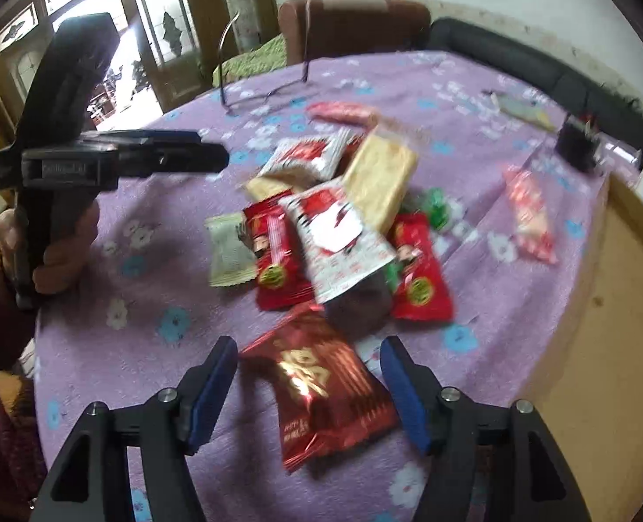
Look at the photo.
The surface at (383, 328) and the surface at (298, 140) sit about 14.2 centimeters from each other.
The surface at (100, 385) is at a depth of 11.4 centimeters.
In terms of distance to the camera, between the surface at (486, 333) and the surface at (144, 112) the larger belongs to the surface at (144, 112).
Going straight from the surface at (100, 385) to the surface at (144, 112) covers 369.9 centimeters.
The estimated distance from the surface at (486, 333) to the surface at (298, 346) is 10.1 centimeters.
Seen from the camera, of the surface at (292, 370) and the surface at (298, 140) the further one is the surface at (298, 140).
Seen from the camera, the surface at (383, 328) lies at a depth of 13.1 centimeters.
